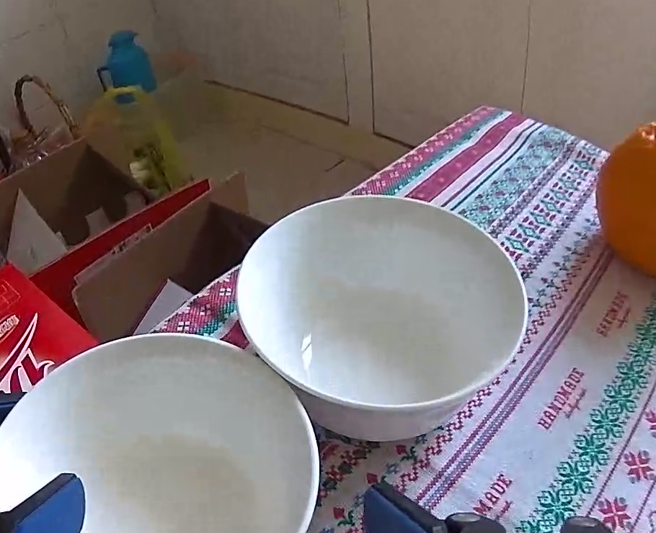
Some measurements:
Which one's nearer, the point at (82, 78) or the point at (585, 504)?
the point at (585, 504)
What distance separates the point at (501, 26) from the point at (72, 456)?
1033 mm
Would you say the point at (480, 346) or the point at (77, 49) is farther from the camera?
the point at (77, 49)
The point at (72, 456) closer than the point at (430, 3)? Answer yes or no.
yes
